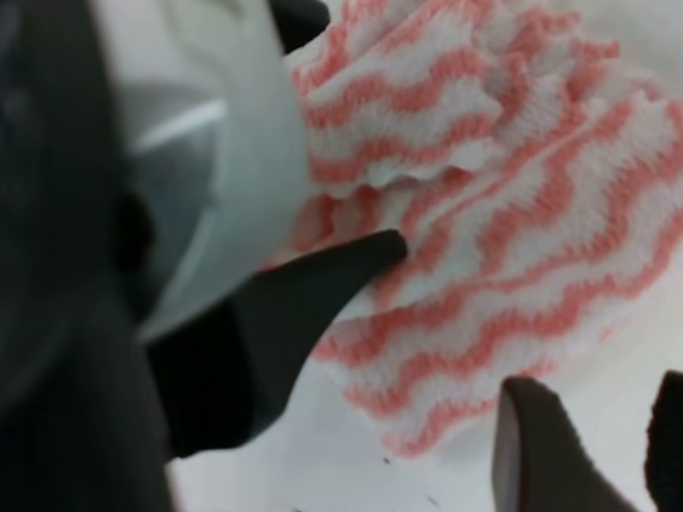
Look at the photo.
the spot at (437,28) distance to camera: 0.177 meters
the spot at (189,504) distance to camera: 0.225 meters
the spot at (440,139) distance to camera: 0.175 meters
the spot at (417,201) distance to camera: 0.181 meters
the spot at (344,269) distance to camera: 0.148 meters
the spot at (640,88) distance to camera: 0.173 meters
